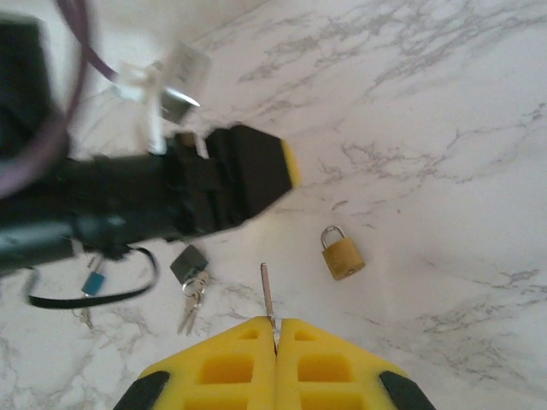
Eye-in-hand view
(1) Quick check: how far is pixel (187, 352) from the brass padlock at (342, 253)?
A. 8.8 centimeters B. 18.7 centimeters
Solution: B.
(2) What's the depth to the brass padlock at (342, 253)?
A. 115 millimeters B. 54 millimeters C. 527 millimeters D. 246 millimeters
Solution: D.
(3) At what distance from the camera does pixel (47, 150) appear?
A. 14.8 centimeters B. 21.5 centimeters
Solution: A.
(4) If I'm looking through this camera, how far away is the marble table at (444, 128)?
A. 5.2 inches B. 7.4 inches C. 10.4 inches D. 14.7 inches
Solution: C.
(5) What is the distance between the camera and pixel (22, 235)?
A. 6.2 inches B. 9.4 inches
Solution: A.
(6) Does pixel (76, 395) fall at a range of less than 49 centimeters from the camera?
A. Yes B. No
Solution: A.
